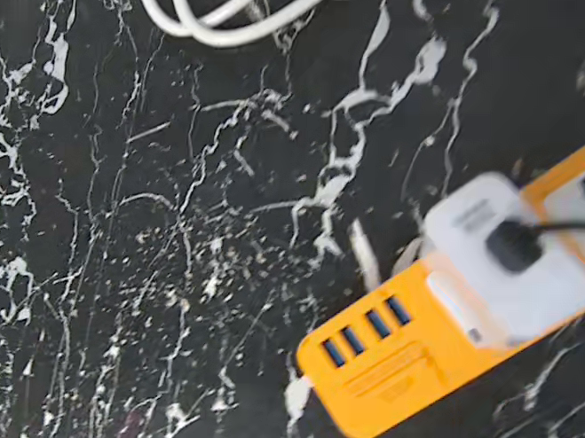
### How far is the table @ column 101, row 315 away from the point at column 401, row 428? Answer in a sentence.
Between the table @ column 101, row 315 and the point at column 401, row 428, the distance is 16.9 centimeters.

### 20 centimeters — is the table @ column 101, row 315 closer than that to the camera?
no

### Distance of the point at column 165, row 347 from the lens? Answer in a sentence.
The estimated depth of the point at column 165, row 347 from the camera is 32.8 centimeters.

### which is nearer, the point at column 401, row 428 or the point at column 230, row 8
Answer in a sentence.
Checking the point at column 401, row 428 against the point at column 230, row 8, the one with less depth is the point at column 401, row 428.

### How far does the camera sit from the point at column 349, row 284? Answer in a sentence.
In camera coordinates, the point at column 349, row 284 has a depth of 32.0 centimeters.

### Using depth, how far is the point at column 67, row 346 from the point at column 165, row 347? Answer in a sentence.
The point at column 165, row 347 lies at a distance from the point at column 67, row 346 of about 6.5 centimeters.

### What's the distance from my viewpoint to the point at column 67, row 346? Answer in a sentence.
The point at column 67, row 346 appears at a camera distance of 33.9 centimeters.

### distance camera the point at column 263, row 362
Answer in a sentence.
Along the camera's viewing axis, the point at column 263, row 362 is 31.8 centimeters out.

